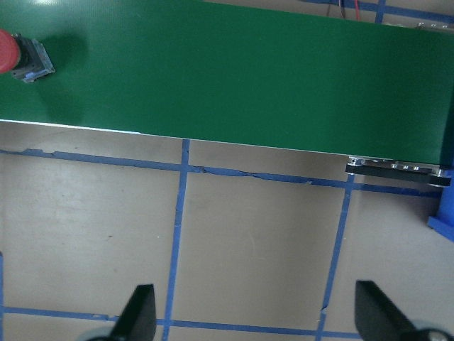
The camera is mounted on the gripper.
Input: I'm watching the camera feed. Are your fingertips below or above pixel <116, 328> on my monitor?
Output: Above
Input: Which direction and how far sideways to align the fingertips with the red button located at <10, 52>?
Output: Left 21.2 centimetres
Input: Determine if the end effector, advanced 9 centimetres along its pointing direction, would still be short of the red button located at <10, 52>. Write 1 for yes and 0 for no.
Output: 1
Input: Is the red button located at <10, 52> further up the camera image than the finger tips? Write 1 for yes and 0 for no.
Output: 1
